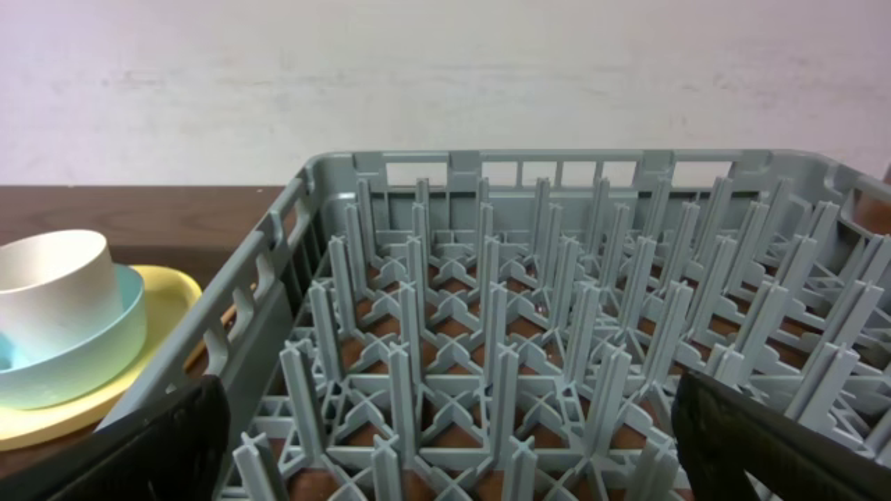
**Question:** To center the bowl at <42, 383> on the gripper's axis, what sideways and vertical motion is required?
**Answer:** 24.9 cm to the left and 12.1 cm down

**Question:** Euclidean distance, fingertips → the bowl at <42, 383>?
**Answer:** About 31.3 cm

